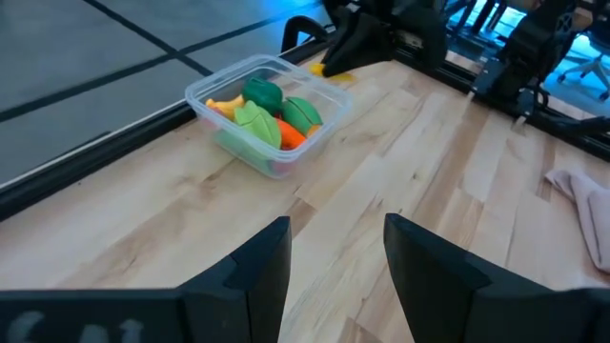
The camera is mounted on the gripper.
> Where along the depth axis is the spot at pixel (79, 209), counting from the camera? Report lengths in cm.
32.0 cm.
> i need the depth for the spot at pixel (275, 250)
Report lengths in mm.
78 mm.
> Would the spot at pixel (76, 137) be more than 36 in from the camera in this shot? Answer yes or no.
Yes.
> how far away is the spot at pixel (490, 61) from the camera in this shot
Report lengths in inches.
29.0 in.
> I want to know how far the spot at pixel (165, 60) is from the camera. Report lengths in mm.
2013 mm.
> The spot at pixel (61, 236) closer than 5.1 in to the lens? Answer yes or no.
No.
